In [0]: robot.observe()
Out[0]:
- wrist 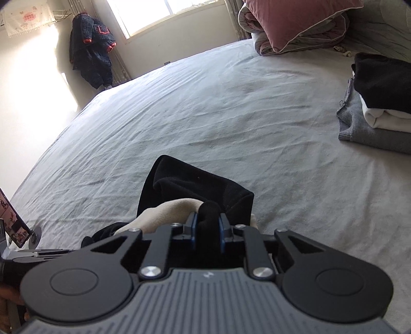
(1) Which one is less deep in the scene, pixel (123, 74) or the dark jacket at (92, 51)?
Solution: The dark jacket at (92, 51) is nearer the lens.
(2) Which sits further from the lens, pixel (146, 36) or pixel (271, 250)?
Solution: My answer is pixel (146, 36).
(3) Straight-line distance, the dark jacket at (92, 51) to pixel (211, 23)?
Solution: Straight line: 152 cm.
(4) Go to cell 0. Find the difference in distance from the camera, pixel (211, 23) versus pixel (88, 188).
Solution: 140 cm behind.
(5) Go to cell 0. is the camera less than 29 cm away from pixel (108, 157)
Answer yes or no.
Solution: no
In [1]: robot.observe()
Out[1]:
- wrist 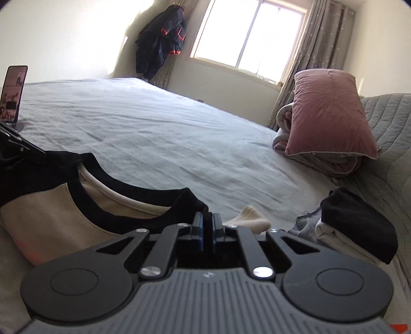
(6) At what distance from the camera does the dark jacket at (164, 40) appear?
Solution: 209 cm, roughly.
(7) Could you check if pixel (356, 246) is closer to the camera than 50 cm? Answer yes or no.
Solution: yes
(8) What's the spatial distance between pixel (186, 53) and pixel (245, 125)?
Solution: 190 cm or so.
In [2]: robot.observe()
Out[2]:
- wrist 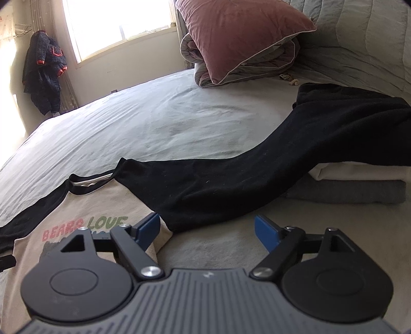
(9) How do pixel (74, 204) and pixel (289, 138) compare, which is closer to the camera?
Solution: Closer: pixel (289, 138)
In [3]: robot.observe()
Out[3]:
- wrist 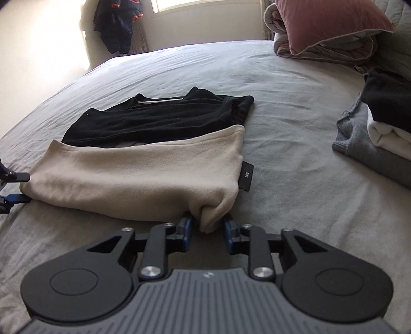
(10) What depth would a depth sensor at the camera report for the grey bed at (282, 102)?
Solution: The depth is 32 cm.
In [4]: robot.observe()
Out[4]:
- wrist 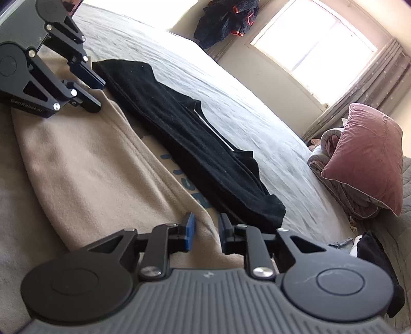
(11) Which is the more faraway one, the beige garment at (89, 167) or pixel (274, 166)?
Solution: Pixel (274, 166), by depth.
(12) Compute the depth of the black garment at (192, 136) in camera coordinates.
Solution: The depth is 26 cm.
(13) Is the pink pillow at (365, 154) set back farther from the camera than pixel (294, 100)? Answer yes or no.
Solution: no
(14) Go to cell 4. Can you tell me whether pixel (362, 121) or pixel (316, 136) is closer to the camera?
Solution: Pixel (362, 121), it seems.
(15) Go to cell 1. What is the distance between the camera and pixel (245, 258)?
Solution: Roughly 6 cm.
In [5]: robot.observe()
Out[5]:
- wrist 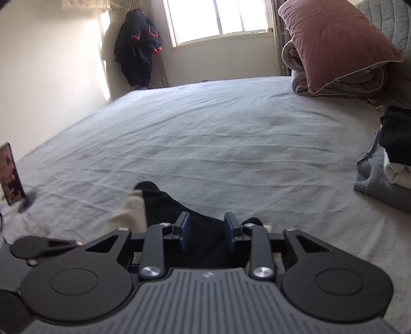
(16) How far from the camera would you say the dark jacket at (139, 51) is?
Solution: Roughly 195 cm from the viewpoint.
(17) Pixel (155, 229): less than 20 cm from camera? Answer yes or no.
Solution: yes
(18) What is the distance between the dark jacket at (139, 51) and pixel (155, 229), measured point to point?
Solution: They're about 254 cm apart.
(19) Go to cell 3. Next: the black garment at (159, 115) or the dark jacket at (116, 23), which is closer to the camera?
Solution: The black garment, it seems.
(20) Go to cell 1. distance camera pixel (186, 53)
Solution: Close to 241 cm.
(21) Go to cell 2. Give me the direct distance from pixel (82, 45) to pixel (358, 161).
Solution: I'd say 291 cm.
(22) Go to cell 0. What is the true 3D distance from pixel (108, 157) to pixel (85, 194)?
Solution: About 13 cm.
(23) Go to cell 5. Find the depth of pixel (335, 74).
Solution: About 42 cm from the camera.
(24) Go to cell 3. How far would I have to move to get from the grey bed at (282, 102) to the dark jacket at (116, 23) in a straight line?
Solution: I'd say 248 cm.
